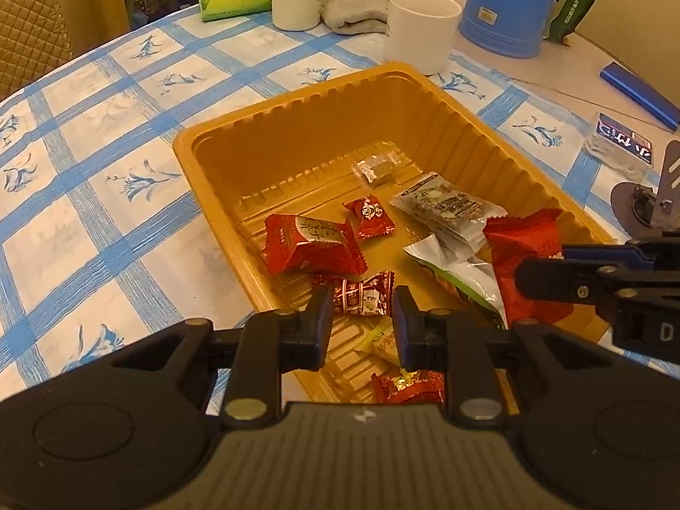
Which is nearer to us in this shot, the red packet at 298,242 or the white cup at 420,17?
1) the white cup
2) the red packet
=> 2
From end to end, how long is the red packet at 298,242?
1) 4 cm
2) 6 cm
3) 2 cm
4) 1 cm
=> 2
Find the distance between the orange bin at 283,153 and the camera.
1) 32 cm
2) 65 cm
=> 1
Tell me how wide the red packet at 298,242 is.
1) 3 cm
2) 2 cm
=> 1
